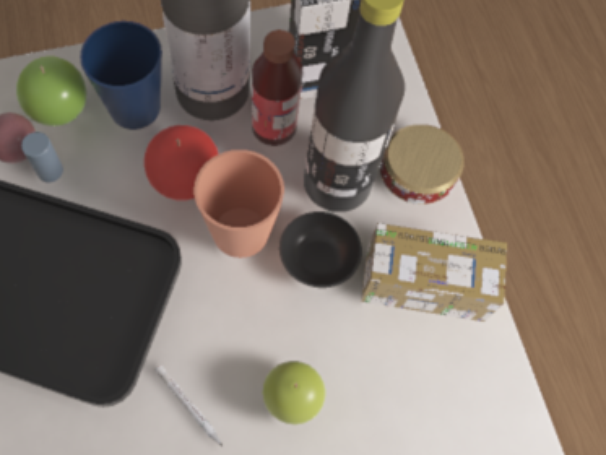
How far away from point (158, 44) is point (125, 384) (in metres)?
0.351

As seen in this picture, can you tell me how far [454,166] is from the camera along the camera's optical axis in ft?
2.619

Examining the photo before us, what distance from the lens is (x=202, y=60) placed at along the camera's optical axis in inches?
29.07

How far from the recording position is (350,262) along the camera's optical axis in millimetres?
769

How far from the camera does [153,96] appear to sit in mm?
785

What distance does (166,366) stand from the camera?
0.726 m

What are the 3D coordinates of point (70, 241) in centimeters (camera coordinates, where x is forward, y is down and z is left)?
(76.8, 1.5, 25.1)

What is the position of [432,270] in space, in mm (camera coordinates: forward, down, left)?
(717, 41, -123)

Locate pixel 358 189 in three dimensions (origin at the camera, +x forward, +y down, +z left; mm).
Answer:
(761, -39, -56)

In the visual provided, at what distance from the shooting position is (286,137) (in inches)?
32.50

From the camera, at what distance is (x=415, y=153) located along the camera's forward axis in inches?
31.57

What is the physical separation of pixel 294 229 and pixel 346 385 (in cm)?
16.9

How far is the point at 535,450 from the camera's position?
28.37 inches

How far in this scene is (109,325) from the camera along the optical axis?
735mm
